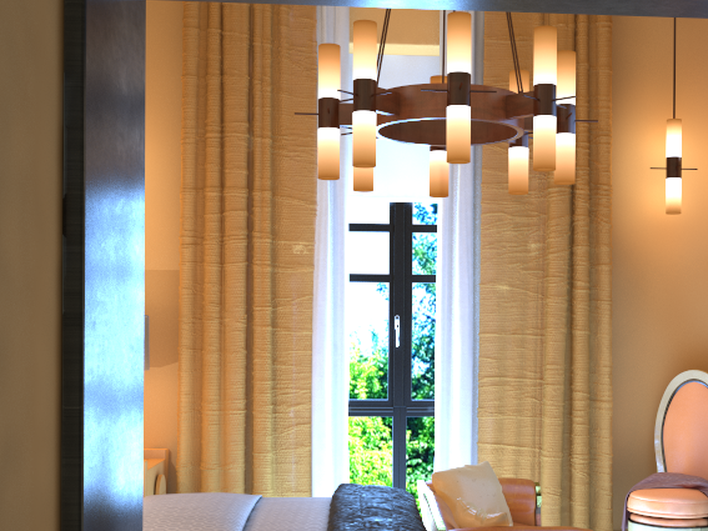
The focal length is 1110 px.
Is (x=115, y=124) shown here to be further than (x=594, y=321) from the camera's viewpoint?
No

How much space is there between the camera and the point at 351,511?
4441mm

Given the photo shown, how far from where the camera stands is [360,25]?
4.16 metres

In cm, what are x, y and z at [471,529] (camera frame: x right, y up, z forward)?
(43, -97, 400)

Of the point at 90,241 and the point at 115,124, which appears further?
the point at 115,124

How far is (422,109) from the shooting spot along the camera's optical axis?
4.23 m

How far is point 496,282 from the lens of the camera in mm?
6206

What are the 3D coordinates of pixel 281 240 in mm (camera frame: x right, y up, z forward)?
(-396, 135, 6220)

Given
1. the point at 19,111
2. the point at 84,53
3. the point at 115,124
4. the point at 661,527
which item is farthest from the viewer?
the point at 661,527

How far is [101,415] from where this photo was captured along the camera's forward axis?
7.35 feet

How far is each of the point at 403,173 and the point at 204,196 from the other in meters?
1.19

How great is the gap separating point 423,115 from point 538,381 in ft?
8.00

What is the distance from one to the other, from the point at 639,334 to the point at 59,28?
484cm

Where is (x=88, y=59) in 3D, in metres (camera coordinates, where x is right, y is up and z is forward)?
(-0.49, 0.38, 2.16)

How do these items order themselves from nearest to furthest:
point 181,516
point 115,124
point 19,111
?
point 19,111
point 115,124
point 181,516

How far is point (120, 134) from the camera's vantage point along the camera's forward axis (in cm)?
244

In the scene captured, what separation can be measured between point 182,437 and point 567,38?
3.08 meters

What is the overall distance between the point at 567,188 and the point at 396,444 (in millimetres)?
1815

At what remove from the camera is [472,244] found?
624 cm

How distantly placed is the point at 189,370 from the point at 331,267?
967mm

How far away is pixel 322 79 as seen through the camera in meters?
4.49

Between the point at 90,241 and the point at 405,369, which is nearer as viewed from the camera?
the point at 90,241

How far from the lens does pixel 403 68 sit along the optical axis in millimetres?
6673
